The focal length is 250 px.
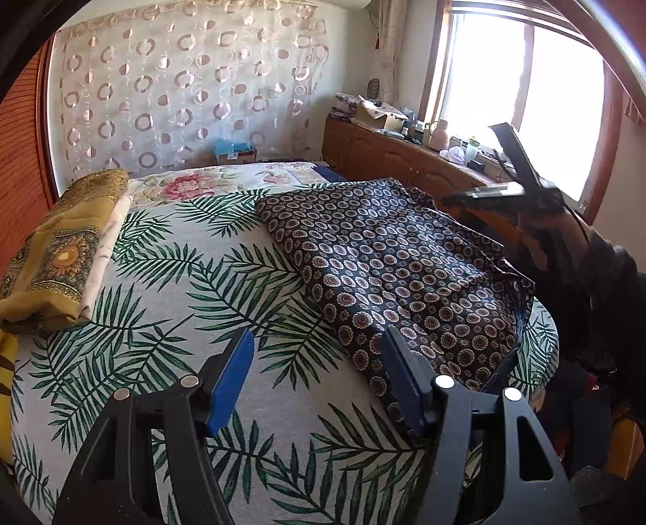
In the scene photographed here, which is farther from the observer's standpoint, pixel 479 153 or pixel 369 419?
pixel 479 153

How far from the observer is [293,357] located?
0.18 metres

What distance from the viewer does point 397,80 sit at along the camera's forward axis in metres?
1.54

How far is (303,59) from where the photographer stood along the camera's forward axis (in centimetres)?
144.9

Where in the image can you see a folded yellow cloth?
(60, 246)

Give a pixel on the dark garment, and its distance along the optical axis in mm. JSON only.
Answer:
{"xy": [396, 267], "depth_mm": 255}

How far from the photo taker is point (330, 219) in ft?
0.99

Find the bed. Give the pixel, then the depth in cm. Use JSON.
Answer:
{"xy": [169, 291], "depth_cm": 20.6}

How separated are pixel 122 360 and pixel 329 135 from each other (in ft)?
7.31

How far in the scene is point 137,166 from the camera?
1.41m

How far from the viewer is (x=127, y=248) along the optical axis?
0.786ft

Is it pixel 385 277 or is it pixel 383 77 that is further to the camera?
pixel 383 77

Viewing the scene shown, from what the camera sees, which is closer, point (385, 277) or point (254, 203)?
point (385, 277)

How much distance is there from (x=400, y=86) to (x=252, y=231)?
6.847 ft

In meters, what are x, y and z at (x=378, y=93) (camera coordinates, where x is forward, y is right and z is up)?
(1.716, 0.540, 1.555)

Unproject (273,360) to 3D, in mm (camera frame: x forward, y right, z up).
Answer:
(175, -32, -65)

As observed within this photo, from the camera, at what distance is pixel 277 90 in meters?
1.56

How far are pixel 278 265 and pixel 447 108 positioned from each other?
196.0 cm

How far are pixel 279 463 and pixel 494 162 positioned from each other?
5.642 ft

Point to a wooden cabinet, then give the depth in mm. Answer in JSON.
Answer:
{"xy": [404, 162], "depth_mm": 1408}

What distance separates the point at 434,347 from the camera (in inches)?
7.26
